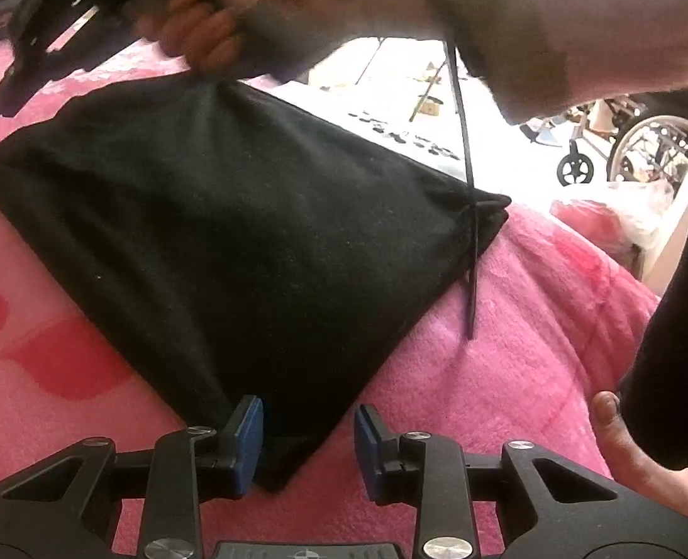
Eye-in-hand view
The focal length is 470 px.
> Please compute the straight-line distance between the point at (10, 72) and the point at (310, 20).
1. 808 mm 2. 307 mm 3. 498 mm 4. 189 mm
4. 189 mm
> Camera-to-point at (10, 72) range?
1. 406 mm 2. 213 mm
2. 213 mm
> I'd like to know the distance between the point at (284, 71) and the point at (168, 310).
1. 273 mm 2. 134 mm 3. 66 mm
2. 134 mm
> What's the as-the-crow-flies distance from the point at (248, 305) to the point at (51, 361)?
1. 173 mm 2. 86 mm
2. 86 mm
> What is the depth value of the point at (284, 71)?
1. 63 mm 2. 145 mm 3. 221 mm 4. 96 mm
3. 221 mm
